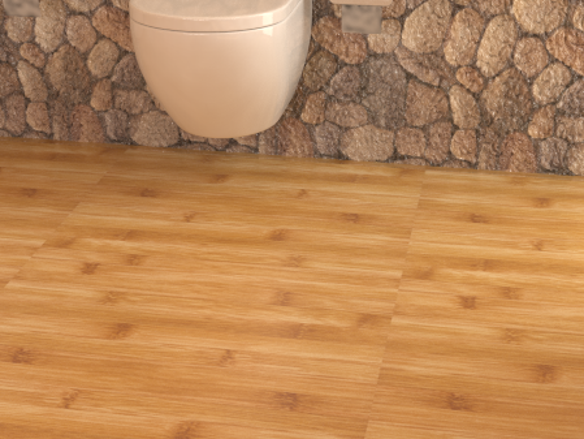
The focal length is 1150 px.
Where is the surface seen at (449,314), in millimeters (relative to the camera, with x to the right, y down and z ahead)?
(323, 195, 2368)

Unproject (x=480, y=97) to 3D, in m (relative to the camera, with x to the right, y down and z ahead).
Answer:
(0.48, -0.31, 3.00)

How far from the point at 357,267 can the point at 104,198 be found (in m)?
0.73

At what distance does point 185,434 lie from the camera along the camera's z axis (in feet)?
6.45

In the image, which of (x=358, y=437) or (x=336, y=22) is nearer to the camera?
(x=358, y=437)

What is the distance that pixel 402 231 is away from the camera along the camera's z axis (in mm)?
2747

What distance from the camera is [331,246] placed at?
267 cm

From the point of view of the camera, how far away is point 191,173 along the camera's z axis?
3.08m

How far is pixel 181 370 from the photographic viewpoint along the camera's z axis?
85.0 inches

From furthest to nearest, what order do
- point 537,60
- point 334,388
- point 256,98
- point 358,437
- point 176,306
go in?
point 537,60 > point 256,98 > point 176,306 > point 334,388 > point 358,437

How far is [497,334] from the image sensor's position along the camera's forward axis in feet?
7.54

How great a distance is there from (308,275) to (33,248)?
0.65 m

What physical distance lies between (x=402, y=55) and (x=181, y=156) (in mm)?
667

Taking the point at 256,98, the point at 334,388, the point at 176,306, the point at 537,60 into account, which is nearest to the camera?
the point at 334,388

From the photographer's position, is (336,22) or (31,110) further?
(31,110)

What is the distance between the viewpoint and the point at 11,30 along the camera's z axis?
125 inches

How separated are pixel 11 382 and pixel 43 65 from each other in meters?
1.31

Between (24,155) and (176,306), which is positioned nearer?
(176,306)

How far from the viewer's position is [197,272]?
2.54 m

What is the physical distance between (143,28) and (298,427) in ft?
3.45

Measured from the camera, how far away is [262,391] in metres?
2.09

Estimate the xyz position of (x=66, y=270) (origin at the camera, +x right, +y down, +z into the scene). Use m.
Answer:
(-0.50, 0.11, 2.55)

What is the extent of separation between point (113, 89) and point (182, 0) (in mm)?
586
